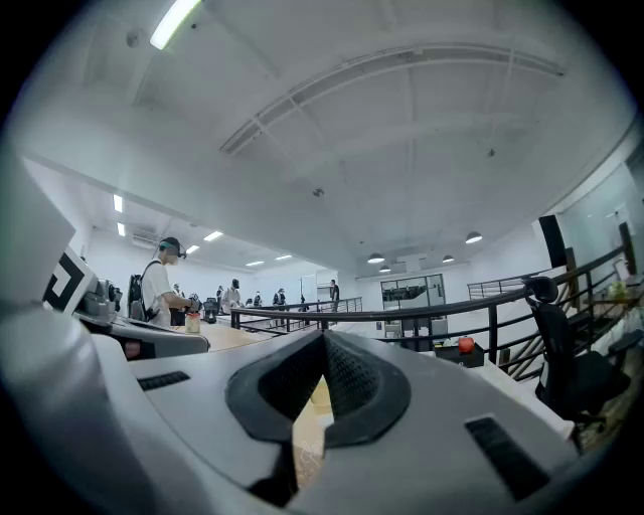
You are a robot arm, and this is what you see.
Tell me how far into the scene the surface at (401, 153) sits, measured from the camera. Roughly 2.33 m
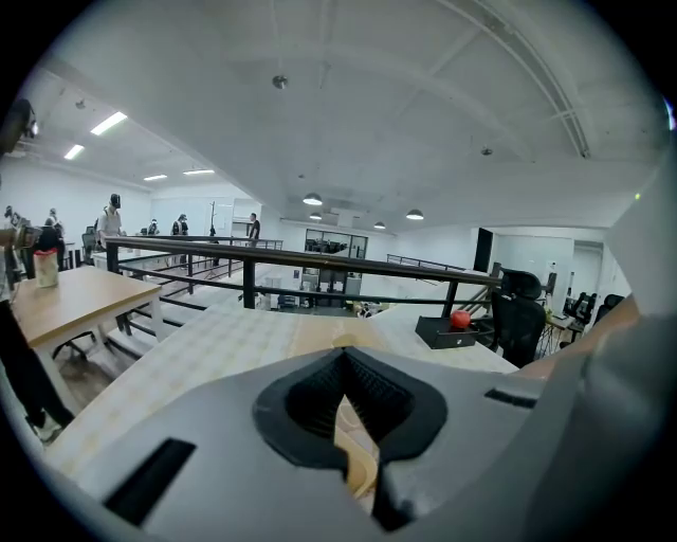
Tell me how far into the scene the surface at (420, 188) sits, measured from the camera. Roughly 4.11 m
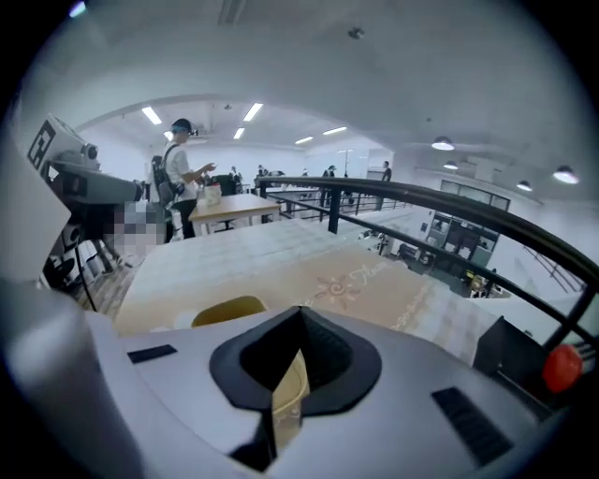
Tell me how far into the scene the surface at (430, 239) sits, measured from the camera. Roughly 5.13 m
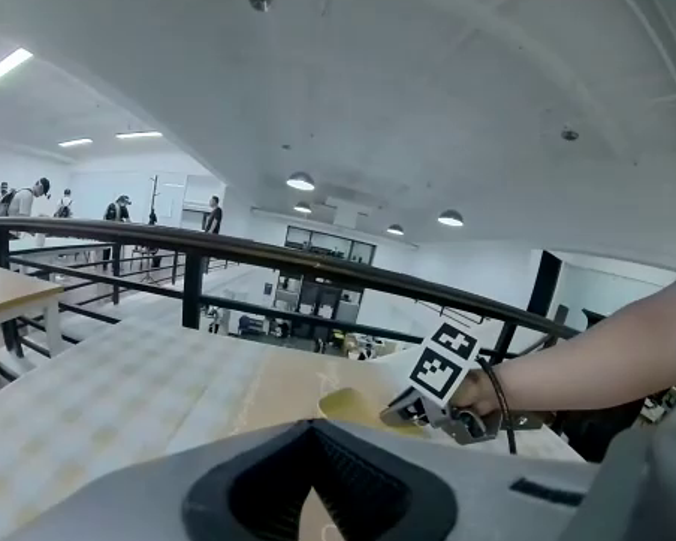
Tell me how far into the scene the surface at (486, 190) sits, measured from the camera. Roughly 4.24 m
